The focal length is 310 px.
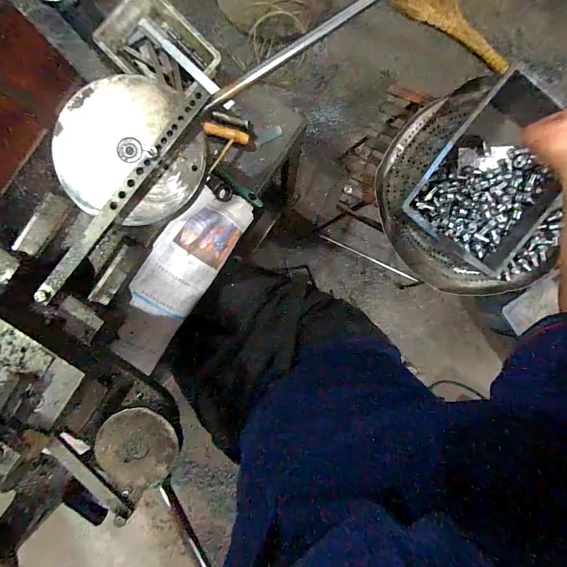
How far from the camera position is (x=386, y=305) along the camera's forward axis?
1302 millimetres

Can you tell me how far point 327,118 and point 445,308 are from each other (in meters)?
0.93

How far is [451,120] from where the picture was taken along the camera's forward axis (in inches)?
22.74

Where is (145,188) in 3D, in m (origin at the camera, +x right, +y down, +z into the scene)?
(-0.176, -0.120, 0.390)

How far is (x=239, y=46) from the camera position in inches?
51.49

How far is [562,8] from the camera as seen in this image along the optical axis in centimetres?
131.7

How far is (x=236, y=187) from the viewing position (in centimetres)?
53.4

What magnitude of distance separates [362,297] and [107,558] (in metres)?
1.47

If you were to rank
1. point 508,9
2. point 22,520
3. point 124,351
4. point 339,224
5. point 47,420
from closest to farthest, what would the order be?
point 47,420
point 124,351
point 22,520
point 339,224
point 508,9

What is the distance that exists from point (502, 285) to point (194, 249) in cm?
58.2

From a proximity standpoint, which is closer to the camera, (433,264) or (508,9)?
(433,264)

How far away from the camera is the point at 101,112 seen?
38.9 cm

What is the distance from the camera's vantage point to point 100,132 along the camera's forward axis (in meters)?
0.39

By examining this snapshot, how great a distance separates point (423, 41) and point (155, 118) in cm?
141.1

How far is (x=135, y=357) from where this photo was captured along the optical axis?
526 millimetres

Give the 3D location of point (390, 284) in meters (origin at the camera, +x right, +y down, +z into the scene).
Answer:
(0.449, 0.005, 1.294)

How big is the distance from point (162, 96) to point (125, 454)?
456mm

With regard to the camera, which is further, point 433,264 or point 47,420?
point 433,264

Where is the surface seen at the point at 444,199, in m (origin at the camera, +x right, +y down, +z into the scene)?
(0.280, -0.146, 0.534)

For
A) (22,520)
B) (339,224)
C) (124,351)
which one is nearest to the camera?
(124,351)

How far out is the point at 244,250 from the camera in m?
1.05

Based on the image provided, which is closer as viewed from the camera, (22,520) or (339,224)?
(22,520)

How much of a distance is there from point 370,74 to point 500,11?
683 millimetres
